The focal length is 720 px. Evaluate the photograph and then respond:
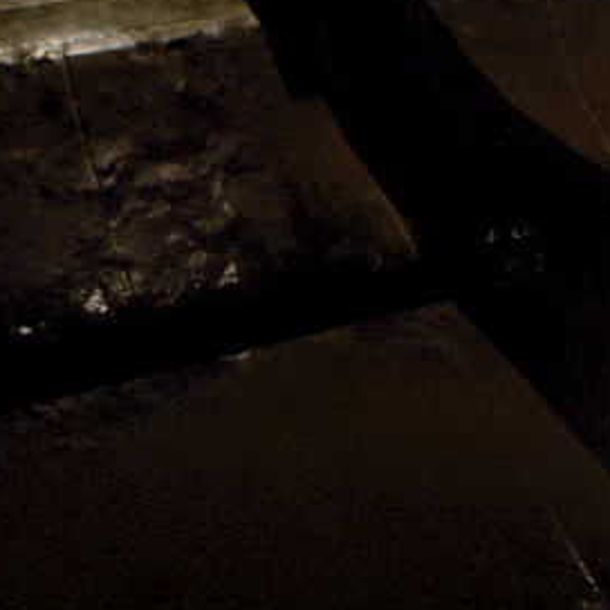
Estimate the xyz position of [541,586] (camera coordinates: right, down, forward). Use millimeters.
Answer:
(813, 1006, 2607)

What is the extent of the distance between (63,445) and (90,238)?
2.99 feet

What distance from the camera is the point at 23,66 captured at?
312 cm

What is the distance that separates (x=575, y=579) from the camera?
2.65 metres

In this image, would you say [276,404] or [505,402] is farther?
[505,402]

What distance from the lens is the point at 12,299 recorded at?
109 inches

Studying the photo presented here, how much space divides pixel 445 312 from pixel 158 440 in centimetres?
140

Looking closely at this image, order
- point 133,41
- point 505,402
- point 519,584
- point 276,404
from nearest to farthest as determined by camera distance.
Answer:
1. point 519,584
2. point 276,404
3. point 505,402
4. point 133,41

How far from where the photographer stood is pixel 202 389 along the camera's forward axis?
9.30ft

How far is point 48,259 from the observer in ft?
9.52

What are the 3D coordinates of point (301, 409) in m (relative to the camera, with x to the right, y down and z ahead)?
(-0.03, 0.43, 2.86)

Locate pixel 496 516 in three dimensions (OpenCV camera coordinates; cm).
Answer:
(69, 80, 274)

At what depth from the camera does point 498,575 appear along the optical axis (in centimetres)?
260

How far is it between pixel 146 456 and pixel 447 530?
3.73 ft

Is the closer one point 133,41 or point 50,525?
point 50,525

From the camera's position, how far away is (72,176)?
122 inches

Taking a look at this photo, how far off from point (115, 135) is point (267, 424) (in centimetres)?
148

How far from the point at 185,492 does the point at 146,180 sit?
1.42 meters

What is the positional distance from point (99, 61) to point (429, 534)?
2.44 m

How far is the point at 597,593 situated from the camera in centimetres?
263

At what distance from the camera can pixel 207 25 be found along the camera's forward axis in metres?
3.48

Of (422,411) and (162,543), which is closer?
(162,543)

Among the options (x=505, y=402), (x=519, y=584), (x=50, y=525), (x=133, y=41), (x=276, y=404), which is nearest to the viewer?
(x=50, y=525)
